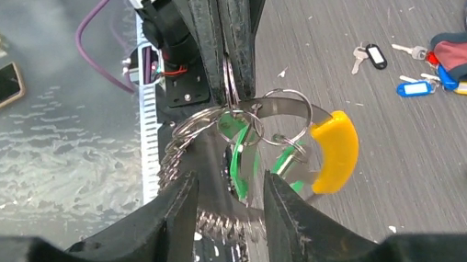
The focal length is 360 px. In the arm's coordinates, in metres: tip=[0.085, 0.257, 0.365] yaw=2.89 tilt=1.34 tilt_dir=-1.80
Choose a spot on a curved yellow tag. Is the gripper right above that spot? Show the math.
Curved yellow tag: at (336, 137)
Going straight down, the gripper lands at: (229, 179)
Offset right in the image ~ 0.046 m
Offset up in the image ~ 0.017 m
Image right, in the arm's axes = (cos(yaw), sin(yaw)) = (cos(2.89), sin(2.89)) = (-0.969, 0.249)
Image up, in the arm's axes = (-sin(yaw), cos(yaw)) = (-0.249, -0.969)
Move = offset right * image right + offset up * image up = 0.046 * (-0.969, 0.249) + 0.017 * (-0.249, -0.969) = (-0.049, -0.005) m
New position = tip + move = (0.085, 0.257) + (-0.049, -0.005) = (0.036, 0.252) m
Length of the move = sqrt((-0.049)**2 + (-0.005)**2) = 0.049 m
Lined up (within 0.02 m)? 0.049 >= 0.02, so no
